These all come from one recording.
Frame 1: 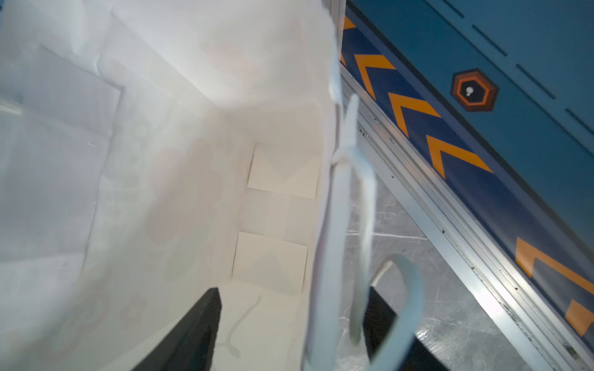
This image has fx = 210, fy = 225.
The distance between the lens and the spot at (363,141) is 12.8 inches.
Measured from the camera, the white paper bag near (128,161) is 5.9 inches away.
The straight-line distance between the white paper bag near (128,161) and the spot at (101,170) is 0.7 inches.
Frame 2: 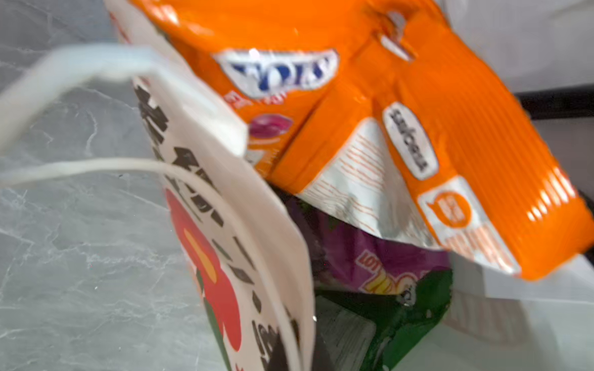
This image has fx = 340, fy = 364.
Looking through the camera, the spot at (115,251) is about 12.4 inches away.
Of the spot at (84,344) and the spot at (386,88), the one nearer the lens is the spot at (386,88).
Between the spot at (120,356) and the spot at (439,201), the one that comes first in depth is the spot at (439,201).
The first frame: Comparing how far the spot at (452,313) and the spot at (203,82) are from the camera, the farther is the spot at (452,313).
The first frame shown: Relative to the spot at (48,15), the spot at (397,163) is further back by 8.8 inches.
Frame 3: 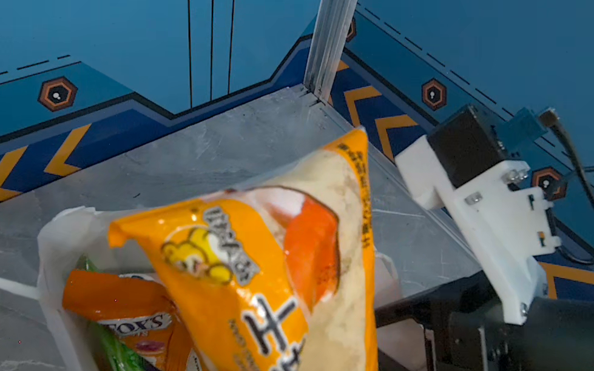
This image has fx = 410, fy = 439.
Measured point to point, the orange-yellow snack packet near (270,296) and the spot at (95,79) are 20.7 inches apart.
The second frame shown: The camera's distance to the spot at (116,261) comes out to 12.4 inches.
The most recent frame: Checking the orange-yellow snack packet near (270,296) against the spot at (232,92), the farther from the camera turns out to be the spot at (232,92).
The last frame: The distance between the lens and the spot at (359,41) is 28.5 inches.
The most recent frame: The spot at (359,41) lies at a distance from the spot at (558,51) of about 12.1 inches.
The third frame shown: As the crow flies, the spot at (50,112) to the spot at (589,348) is 22.2 inches.
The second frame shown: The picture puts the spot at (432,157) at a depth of 3.6 inches.
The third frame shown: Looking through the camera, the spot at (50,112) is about 19.8 inches away.
